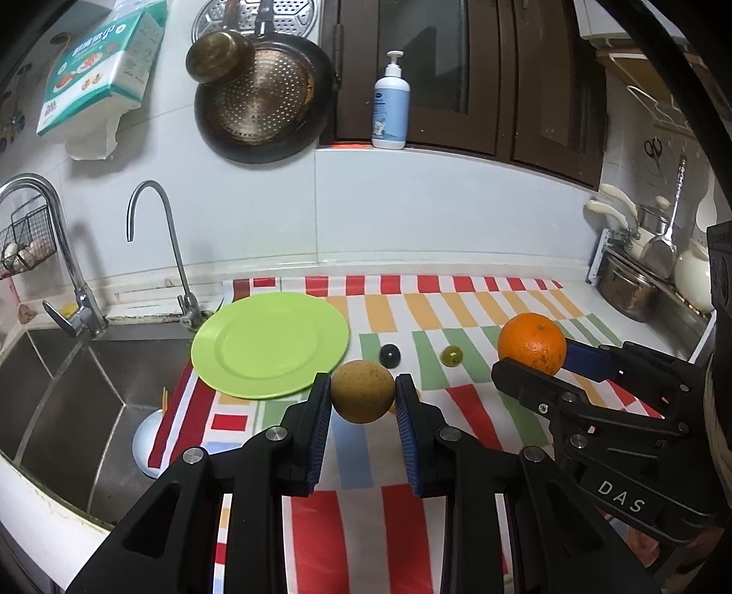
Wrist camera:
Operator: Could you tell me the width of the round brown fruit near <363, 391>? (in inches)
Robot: Around 1.1 in, I'd say.
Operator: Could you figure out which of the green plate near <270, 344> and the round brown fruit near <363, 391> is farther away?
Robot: The green plate sits farther back.
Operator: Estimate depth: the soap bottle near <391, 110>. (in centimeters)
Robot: Somewhere near 37.1 cm.
